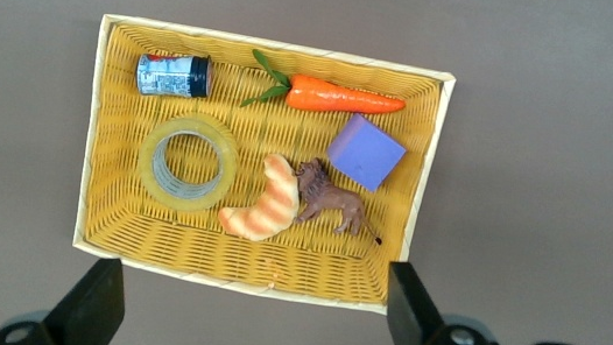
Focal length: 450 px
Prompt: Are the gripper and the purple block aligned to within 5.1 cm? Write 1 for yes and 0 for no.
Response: 0

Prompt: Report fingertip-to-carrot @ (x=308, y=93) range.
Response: 36.2 cm

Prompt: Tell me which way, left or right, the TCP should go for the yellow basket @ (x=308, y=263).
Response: right

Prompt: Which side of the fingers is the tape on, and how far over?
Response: left 12.0 cm

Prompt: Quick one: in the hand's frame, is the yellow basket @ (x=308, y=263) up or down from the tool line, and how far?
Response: down 17.8 cm

